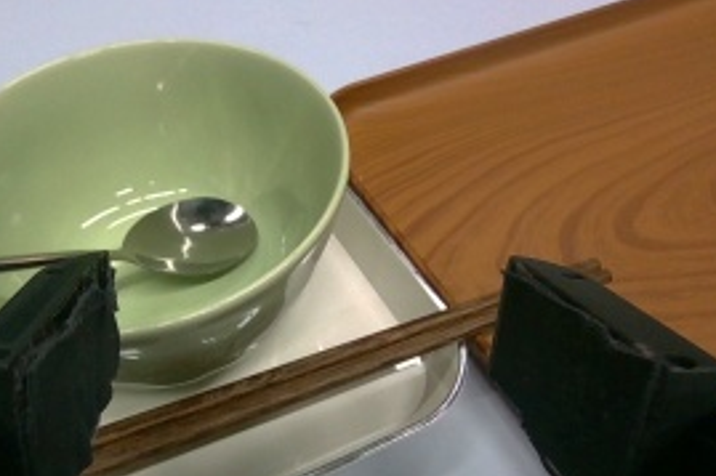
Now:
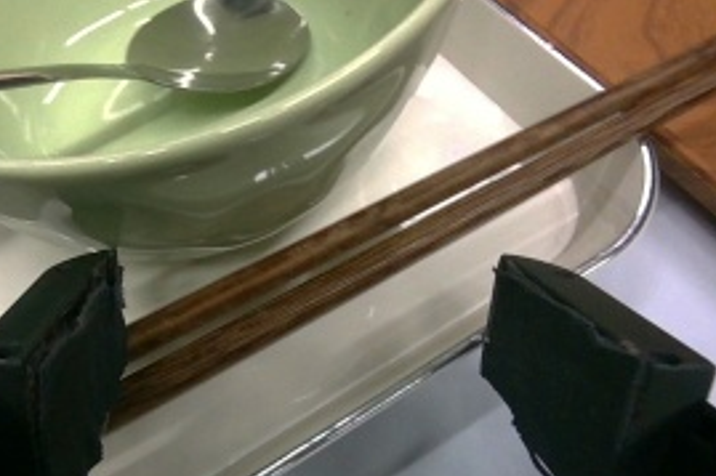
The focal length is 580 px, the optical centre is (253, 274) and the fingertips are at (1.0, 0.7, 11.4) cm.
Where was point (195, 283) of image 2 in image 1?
[142, 407]
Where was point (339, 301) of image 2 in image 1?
[229, 433]
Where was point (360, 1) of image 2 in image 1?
[292, 220]
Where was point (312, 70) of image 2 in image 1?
[255, 263]
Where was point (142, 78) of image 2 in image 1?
[133, 262]
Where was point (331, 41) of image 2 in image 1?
[269, 245]
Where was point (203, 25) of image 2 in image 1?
[184, 225]
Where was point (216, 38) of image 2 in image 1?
[192, 235]
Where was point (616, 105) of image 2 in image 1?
[442, 322]
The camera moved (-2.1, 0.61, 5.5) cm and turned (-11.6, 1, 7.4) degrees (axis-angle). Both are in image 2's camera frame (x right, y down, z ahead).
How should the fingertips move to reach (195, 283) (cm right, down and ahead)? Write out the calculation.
Same point in image 1: (142, 407)
Lens distortion: small
With the camera's turn undone = (142, 407) rotated by (11.6, -1, -7.4) degrees = (145, 301)
Disparity in x = 145 - 195 = -50 px
Pixels from centre = 145 - 253 = -108 px
Depth = (focal length * move right - pixels from centre * move ahead) / disparity = (580 * (-2.1) - (-108) * 5.5) / (-50) = (-1218 - (-594)) / (-50) = -624 / (-50) = 12.5 cm
Right of the camera = (x - centre x) * depth / focal length = (195 - 253) * 12.5 / 580 = -1.2 cm
Down from the camera = (y - centre y) * depth / focal length = (283 - 274) * 12.5 / 580 = 0.2 cm
From the fingertips = (right, down, depth) - fingertips = (-1.2, 0.2, 12.5) - (1.0, 0.7, 11.4) = (-2.2, -0.5, 1.1) cm
Between the fingers? maybe
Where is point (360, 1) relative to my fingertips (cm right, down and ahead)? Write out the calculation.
Same point in image 1: (292, 220)
Lens distortion: small
With the camera's turn undone = (292, 220) rotated by (11.6, -1, -7.4) degrees = (268, 94)
Disparity in y = 94 - 1 = 93 px
Pixels from centre = 94 - 274 = -180 px
Depth = (focal length * move down - pixels from centre * move ahead) / disparity = (580 * 0.61 - (-180) * 5.5) / 93 = (353.8 - (-990)) / 93 = 1343.8 / 93 = 14.4 cm
Right of the camera = (x - centre x) * depth / focal length = (360 - 253) * 14.4 / 580 = 2.7 cm
Down from the camera = (y - centre y) * depth / focal length = (1 - 274) * 14.4 / 580 = -6.8 cm
From the fingertips = (right, down, depth) - fingertips = (2.7, -6.8, 14.4) - (1.0, 0.7, 11.4) = (1.7, -7.5, 3.0) cm
Between the fingers? no
